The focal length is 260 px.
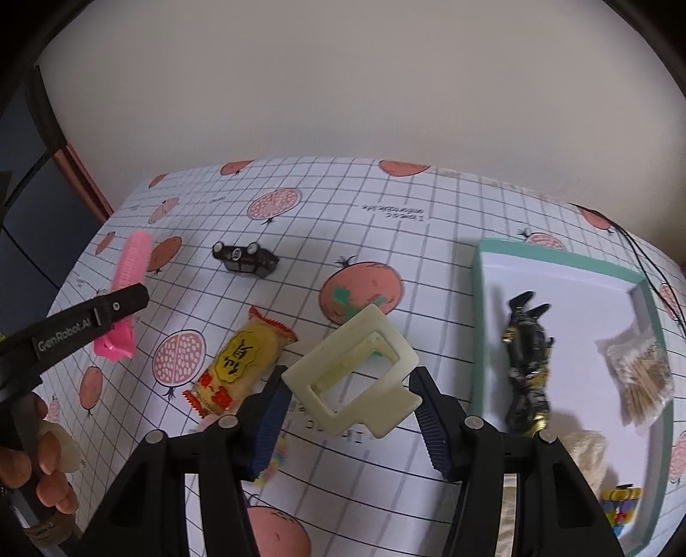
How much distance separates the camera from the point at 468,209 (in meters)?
0.26

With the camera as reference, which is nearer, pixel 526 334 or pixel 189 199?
pixel 526 334

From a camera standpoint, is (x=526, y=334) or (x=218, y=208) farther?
(x=218, y=208)

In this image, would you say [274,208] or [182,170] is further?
[182,170]

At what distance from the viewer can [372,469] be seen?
0.483 ft

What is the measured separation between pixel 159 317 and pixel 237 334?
140mm

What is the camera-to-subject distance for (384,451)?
6.03 inches

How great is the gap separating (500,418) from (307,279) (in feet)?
0.64

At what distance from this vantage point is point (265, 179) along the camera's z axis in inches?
13.79

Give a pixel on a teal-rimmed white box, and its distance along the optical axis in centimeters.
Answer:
[482, 326], 16.2 centimeters

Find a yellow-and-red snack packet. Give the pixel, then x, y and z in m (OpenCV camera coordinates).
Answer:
(242, 364), at (-0.074, 0.044, 0.171)

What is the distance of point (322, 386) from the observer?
0.11 m

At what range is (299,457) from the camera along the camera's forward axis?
0.516 ft

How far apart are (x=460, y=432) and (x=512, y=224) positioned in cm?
25.6

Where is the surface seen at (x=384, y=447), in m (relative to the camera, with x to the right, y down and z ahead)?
(0.024, 0.096, 0.154)

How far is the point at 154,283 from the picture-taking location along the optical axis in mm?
272

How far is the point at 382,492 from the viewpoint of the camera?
13.8cm

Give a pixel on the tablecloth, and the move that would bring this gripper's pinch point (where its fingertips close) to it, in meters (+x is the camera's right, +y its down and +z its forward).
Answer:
(386, 223), offset (0.039, -0.117, 0.131)

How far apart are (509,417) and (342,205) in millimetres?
263

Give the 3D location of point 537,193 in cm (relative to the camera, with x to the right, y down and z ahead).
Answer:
(25.3, -14.6, 26.3)

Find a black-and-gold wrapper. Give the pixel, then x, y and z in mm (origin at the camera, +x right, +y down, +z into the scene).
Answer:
[525, 364], at (114, 40, 138)
